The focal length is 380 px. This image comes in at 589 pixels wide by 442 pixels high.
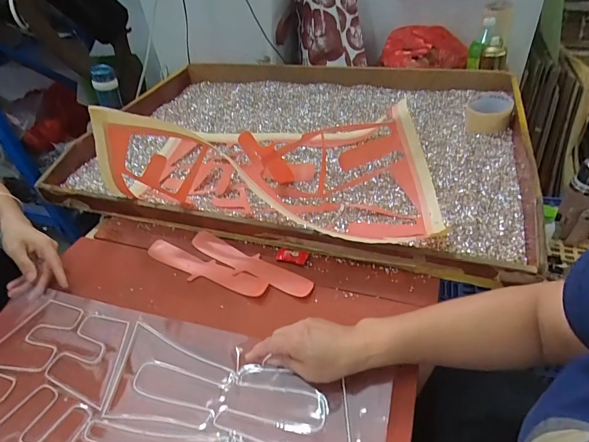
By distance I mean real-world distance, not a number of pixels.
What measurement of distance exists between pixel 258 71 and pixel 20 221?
2.283ft

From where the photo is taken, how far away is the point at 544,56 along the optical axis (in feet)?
3.980

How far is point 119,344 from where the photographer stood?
0.510 meters

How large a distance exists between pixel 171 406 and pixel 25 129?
76.42 inches

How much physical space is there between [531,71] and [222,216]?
3.789 feet

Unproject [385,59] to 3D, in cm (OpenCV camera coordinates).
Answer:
(29.5, -52.3, 123.8)

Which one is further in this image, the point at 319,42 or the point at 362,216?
the point at 319,42

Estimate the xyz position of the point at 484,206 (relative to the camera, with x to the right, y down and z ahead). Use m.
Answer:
(0.310, -0.024, 0.623)

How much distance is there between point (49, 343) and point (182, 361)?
19.6 centimetres

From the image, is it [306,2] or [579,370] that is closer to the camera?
[579,370]

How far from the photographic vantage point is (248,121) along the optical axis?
96.5 centimetres

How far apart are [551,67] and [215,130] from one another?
1107 millimetres

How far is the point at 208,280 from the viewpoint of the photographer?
588 millimetres

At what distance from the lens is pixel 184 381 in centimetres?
46.6

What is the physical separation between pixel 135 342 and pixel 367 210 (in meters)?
0.410

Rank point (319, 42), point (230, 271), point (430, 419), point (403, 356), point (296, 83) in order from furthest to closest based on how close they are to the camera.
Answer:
1. point (319, 42)
2. point (296, 83)
3. point (230, 271)
4. point (430, 419)
5. point (403, 356)

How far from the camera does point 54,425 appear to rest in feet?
1.441

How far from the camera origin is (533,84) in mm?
1264

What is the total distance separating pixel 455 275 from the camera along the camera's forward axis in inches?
21.05

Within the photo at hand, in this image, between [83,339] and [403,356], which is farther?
[83,339]

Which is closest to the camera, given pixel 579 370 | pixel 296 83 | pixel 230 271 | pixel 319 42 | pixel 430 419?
pixel 579 370

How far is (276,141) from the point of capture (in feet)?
2.870

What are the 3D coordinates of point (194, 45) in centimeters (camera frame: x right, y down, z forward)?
(-32.4, -56.8, 123.4)
